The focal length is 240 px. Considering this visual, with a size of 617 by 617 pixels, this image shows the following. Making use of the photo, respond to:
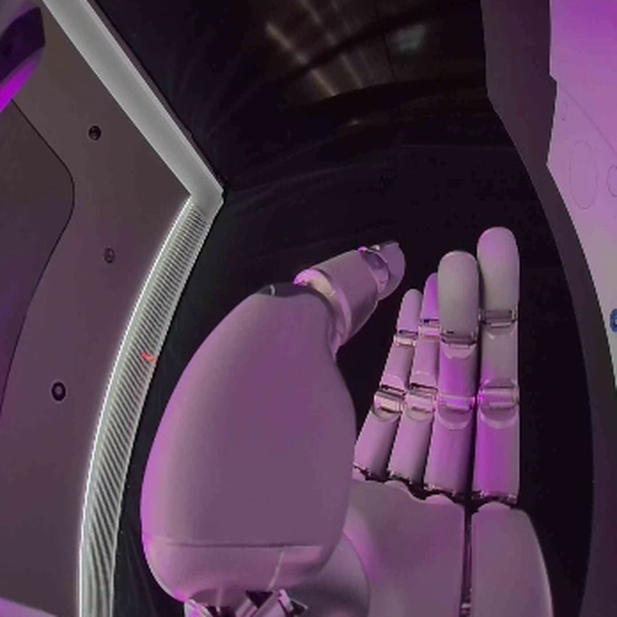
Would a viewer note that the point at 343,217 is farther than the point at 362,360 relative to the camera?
Yes

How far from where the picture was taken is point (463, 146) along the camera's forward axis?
2.750ft

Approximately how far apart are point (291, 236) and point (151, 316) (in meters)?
1.065

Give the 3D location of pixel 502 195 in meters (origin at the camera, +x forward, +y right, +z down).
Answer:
(0.680, 0.703, -0.360)

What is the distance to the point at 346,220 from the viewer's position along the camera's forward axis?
1006 mm

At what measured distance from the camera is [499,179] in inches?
27.79

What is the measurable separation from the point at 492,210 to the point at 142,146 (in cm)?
213.1

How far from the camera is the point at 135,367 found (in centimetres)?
134.2

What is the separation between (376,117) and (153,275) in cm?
162.6

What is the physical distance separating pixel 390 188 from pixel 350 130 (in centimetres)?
52.1

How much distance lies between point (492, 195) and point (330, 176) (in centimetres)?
75.8

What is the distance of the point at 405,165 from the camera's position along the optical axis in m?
0.956

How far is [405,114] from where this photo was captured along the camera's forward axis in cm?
108.0

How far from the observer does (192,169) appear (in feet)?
5.688

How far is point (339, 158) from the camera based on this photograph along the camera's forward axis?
1190 mm

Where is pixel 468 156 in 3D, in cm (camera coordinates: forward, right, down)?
(80.6, 65.3, -53.5)

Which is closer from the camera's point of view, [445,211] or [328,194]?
[445,211]

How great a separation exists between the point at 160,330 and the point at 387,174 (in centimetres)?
154.0

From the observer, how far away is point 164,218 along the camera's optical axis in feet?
5.281

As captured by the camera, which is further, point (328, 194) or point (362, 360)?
point (328, 194)

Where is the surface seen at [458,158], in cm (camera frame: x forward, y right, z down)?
(83.0, 61.2, -52.9)
